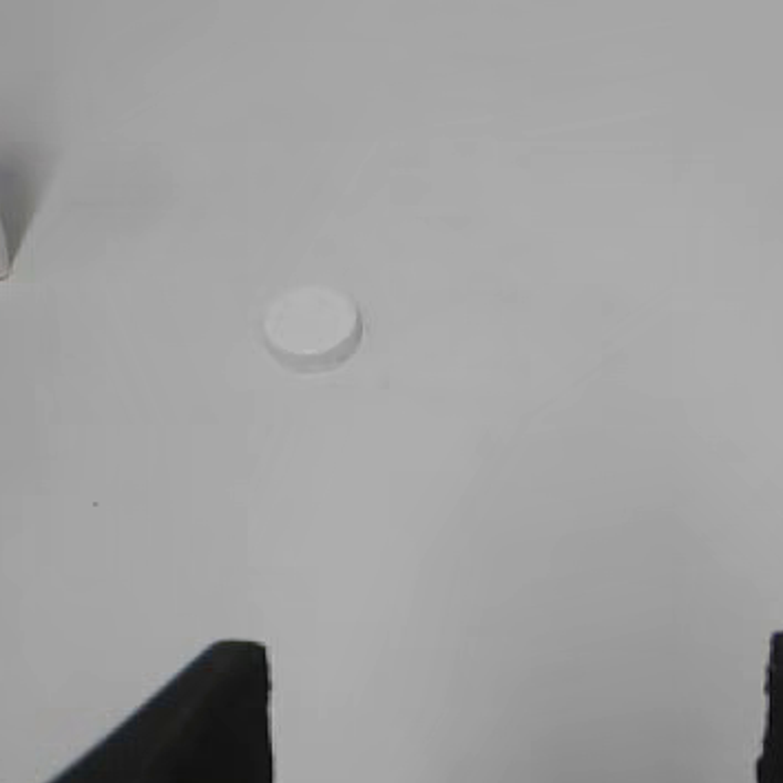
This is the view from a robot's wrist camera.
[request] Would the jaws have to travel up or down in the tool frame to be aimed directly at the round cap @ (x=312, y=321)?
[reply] down
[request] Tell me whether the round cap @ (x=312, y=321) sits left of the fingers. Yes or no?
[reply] yes
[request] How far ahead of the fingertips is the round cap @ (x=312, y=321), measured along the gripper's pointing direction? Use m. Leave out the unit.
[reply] 0.343
